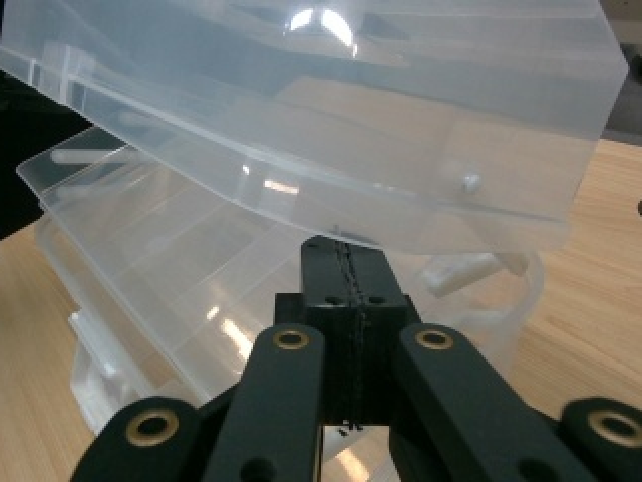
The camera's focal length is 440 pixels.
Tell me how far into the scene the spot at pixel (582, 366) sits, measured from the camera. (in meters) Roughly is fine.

Roughly 0.28 m

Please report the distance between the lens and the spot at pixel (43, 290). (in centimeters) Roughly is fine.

Roughly 43 cm

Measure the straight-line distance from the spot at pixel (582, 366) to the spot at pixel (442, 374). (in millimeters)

Roughly 266 mm

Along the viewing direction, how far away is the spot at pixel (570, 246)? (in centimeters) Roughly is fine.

Roughly 35 cm

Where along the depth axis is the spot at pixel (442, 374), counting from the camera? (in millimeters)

Roughly 64 mm

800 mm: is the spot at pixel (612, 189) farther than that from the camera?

No

